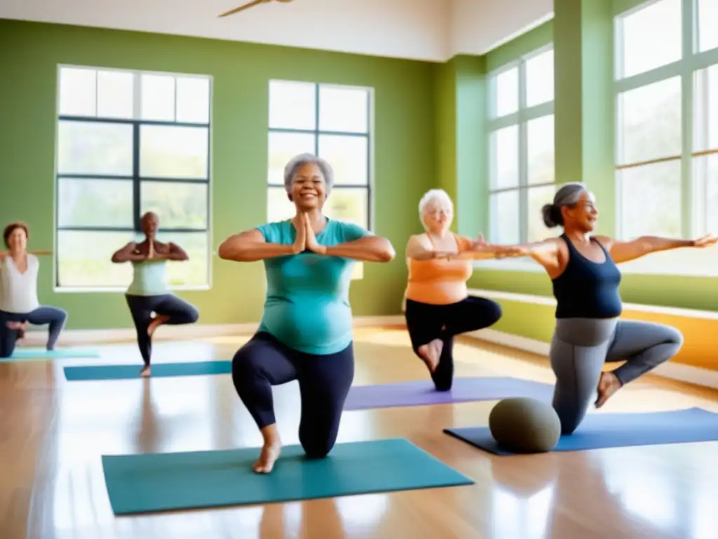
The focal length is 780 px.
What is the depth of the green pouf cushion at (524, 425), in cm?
322.1
